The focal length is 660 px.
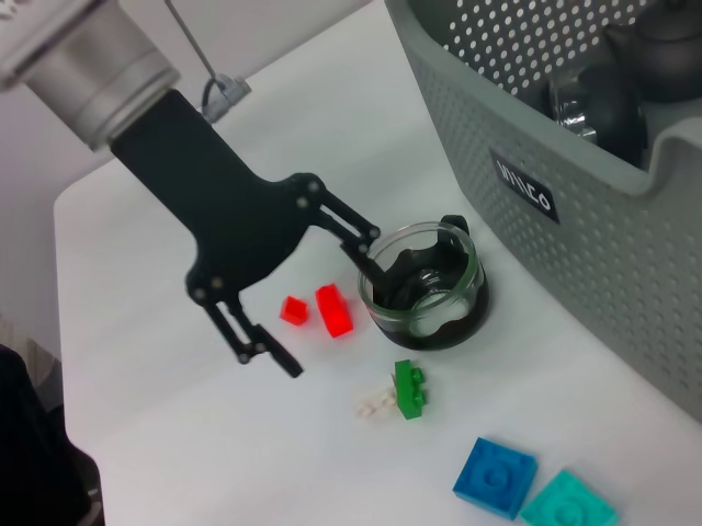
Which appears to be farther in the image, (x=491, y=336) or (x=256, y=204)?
(x=491, y=336)

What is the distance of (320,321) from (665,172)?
0.298 m

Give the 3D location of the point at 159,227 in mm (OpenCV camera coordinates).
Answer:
(-191, -38, 644)

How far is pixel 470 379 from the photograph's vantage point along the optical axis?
38.4cm

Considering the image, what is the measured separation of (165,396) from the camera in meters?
0.483

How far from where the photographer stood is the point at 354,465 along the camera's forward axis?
37.9 centimetres

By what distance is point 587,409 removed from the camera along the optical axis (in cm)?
34.4

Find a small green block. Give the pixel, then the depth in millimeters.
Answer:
[409, 388], 377 millimeters

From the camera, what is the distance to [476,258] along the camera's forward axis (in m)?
0.384

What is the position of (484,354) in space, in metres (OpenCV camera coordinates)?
(0.075, 0.052, 0.392)

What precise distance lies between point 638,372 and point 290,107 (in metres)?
0.473

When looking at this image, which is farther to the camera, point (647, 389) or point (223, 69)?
point (223, 69)

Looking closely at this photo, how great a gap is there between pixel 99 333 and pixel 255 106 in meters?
0.305

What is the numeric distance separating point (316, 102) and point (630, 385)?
0.449m

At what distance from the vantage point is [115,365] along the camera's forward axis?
0.530 metres

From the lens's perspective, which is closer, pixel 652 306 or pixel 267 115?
pixel 652 306

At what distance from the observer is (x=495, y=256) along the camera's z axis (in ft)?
1.445

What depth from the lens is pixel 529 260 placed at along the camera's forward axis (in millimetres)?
397

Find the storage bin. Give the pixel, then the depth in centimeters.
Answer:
(614,230), 26.4 centimeters

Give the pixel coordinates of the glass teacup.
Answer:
(423, 286)
